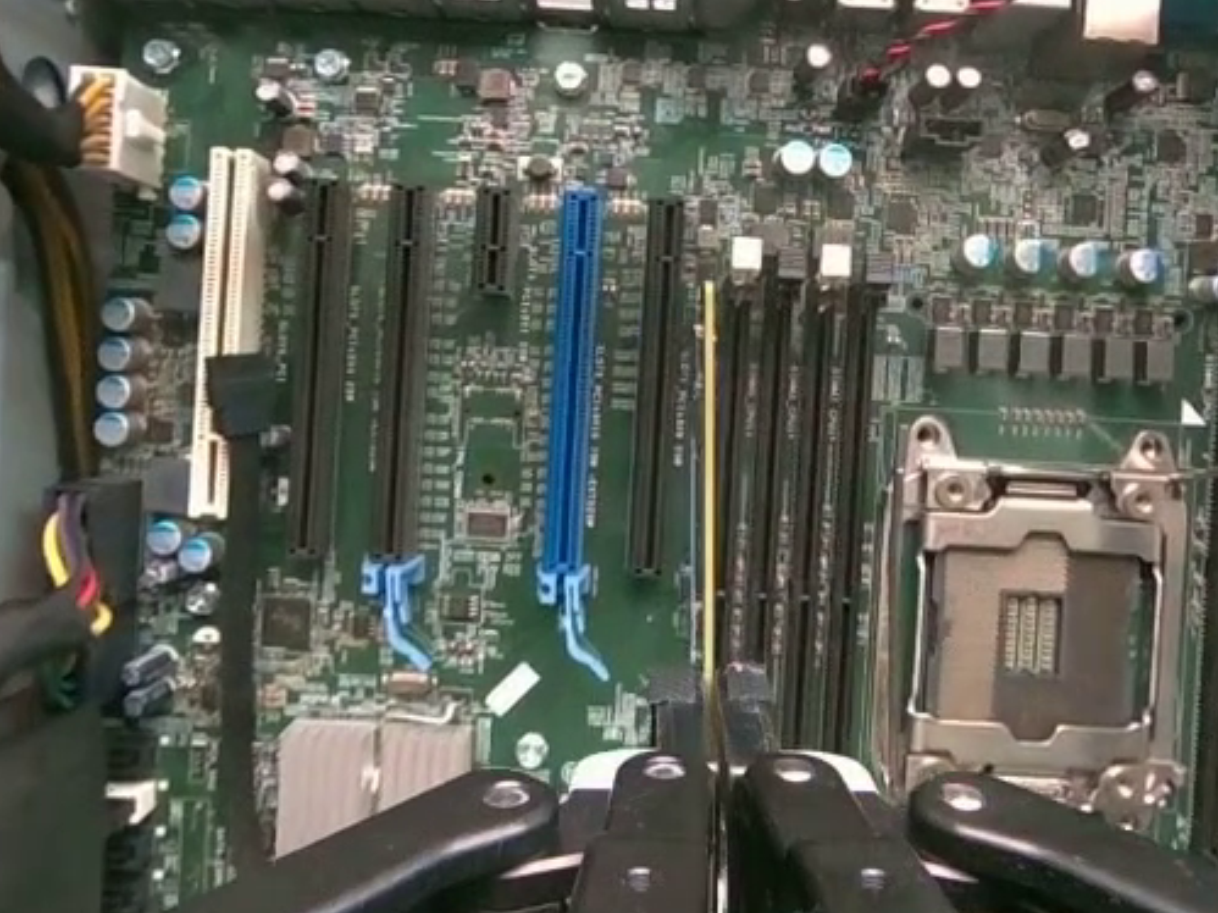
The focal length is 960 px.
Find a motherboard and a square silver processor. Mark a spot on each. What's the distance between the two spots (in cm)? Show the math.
Motherboard: pixel (823, 367), depth ≈ 23.5 cm
Square silver processor: pixel (1033, 677), depth ≈ 23.5 cm
Gap in the image plane ≈ 9.2 cm
Depth gap = 23.5 - 23.5 = 0.0 cm
Total distance = √(gap in the image plane² + depth gap²) = √(9.2² + 0.0²) = 9.2 cm
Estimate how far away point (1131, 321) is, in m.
0.24
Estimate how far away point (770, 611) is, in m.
0.23
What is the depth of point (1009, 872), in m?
0.09
